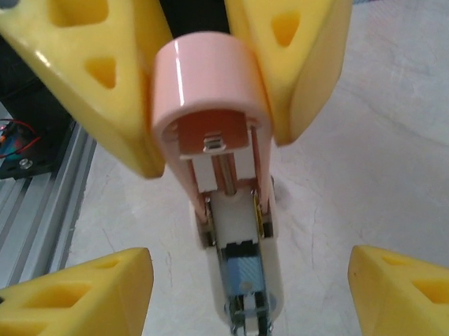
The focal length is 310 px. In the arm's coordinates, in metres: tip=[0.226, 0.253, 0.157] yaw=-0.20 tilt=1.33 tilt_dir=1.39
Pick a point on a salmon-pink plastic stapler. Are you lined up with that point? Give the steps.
Salmon-pink plastic stapler: at (205, 87)
Going straight down, the gripper lands at: (249, 264)
Error right in the image ~ -0.002 m
Error up in the image ~ -0.005 m (measured in the arm's xy plane; from this camera angle, the point appears above the landing spot)
Image right, in the arm's axes = (cos(yaw), sin(yaw)) = (cos(-0.20), sin(-0.20)) = (0.980, -0.199)
Image up, in the arm's axes = (-sin(yaw), cos(yaw)) = (0.199, 0.980)
Move = error right * image right + error up * image up = -0.002 * (0.980, -0.199) + (-0.005) * (0.199, 0.980) = (-0.003, -0.005) m
New position = tip + move = (0.226, 0.253) + (-0.003, -0.005) = (0.223, 0.248) m
Length of the move = sqrt((-0.003)**2 + (-0.005)**2) = 0.006 m
Lined up (within 0.02 m)? 0.006 < 0.02, so yes
